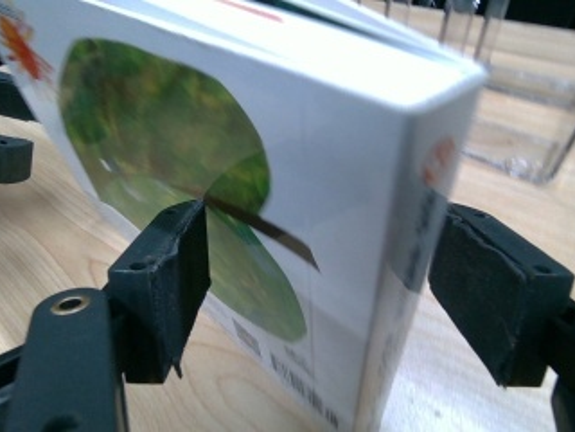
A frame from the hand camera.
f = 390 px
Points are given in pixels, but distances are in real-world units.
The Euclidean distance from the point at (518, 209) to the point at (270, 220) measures 187 millimetres.
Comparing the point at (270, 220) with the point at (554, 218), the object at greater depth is the point at (554, 218).
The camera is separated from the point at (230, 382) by 151 millimetres.
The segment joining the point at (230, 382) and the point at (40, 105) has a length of 142 millimetres.
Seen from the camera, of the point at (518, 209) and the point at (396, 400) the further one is the point at (518, 209).
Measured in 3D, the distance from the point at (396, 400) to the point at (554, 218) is 135 millimetres.
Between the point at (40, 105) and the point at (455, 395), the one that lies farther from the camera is the point at (40, 105).
